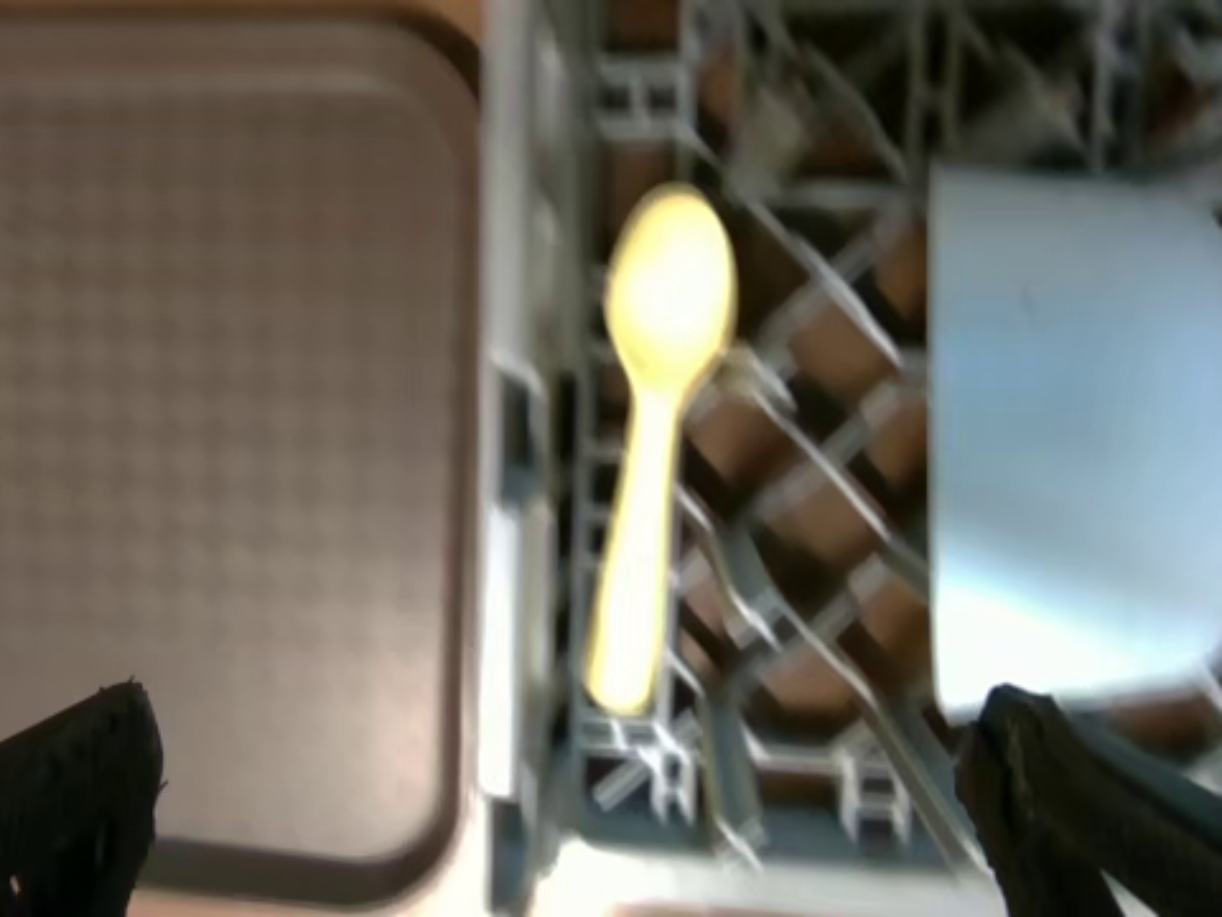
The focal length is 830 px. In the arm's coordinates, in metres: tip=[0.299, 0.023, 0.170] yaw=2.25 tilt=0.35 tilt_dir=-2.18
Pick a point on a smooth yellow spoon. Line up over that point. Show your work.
Smooth yellow spoon: at (670, 281)
Spot straight below the gripper: (608, 524)
Offset right in the image ~ 0.017 m
Offset up in the image ~ 0.070 m
Image right, in the arm's axes = (cos(yaw), sin(yaw)) = (cos(2.25), sin(2.25)) = (-0.628, 0.778)
Image up, in the arm's axes = (-sin(yaw), cos(yaw)) = (-0.778, -0.628)
Move = offset right * image right + offset up * image up = 0.017 * (-0.628, 0.778) + 0.070 * (-0.778, -0.628) = (-0.065, -0.031) m
Target = tip + move = (0.299, 0.023) + (-0.065, -0.031) = (0.234, -0.008) m
Length of the move = sqrt((-0.065)**2 + (-0.031)**2) = 0.072 m
Lined up already (within 0.02 m)? 0.072 >= 0.02, so no
